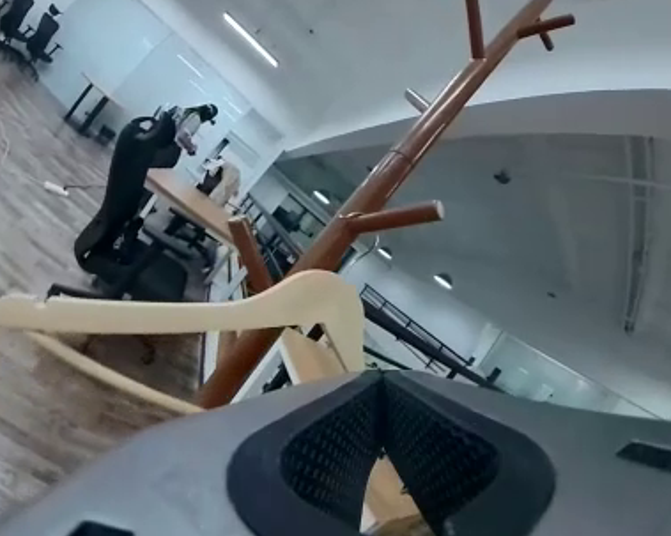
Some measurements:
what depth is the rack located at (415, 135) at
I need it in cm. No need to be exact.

Approximately 25 centimeters

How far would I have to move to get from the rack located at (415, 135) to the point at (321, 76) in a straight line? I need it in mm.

Approximately 4909 millimeters

